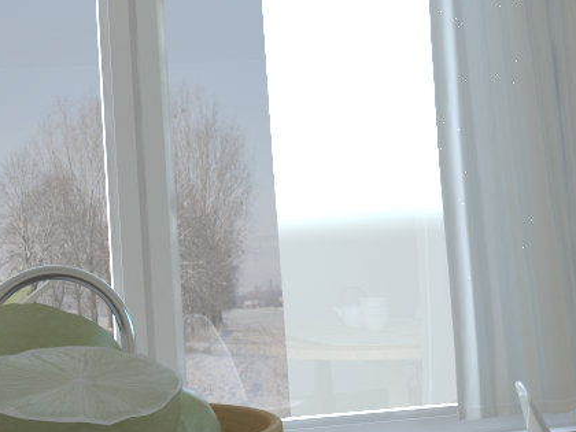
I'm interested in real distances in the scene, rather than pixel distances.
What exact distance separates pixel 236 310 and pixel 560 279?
101cm

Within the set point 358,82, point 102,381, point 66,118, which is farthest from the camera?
point 358,82

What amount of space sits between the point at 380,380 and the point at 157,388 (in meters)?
3.50

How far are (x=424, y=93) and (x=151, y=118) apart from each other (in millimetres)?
916

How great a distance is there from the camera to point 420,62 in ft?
13.2

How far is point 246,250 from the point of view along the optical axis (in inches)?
151

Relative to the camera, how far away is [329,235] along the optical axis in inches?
154

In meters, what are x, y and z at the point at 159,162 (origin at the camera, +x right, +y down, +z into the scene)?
(-0.40, -0.17, 3.75)

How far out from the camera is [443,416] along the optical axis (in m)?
3.95

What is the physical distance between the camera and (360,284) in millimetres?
3929

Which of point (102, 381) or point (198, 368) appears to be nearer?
point (102, 381)

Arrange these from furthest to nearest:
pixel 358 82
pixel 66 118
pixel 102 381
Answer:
pixel 358 82 → pixel 66 118 → pixel 102 381

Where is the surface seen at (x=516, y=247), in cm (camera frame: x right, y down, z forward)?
(71, 9, 385)

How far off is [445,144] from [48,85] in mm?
1265

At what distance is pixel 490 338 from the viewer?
12.7ft

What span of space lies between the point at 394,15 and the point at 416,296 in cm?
92

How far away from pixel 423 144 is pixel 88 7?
1.17 m

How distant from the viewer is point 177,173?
12.4 ft

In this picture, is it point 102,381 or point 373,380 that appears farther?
point 373,380

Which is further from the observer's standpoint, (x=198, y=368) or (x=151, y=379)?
(x=198, y=368)

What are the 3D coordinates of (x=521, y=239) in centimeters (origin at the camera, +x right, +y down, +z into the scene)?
(72, 7, 385)

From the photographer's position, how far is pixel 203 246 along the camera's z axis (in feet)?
12.5

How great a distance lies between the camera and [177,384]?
0.49 m
